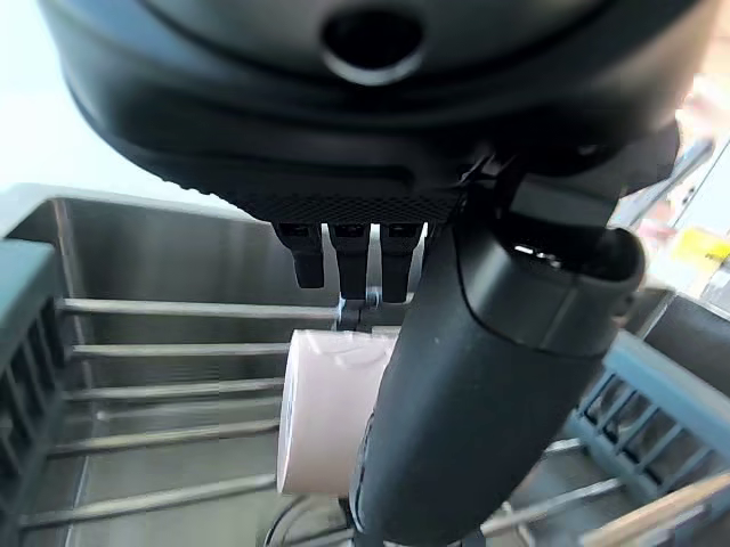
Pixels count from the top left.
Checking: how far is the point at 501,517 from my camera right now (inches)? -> 8.1 inches.
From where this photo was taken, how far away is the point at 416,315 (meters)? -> 0.073 meters.
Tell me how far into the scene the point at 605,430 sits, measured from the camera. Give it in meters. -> 0.255 meters.
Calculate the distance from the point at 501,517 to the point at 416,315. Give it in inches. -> 7.7 inches.
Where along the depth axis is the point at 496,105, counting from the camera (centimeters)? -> 4.6 centimeters.
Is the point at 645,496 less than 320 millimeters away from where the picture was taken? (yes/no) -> Yes.
